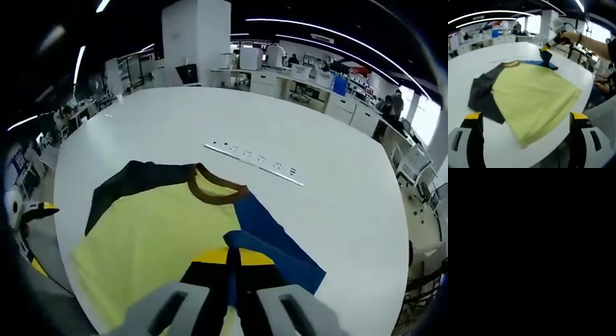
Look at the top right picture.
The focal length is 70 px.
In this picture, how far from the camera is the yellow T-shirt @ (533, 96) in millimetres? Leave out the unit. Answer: 273
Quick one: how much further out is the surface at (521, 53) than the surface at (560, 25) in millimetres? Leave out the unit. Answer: 390
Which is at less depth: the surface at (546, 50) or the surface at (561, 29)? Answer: surface at (561, 29)
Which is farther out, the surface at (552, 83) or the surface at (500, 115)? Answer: surface at (552, 83)
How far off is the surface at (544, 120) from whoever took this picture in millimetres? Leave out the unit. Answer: 202
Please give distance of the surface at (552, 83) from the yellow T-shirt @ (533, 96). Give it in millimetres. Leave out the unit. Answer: 127
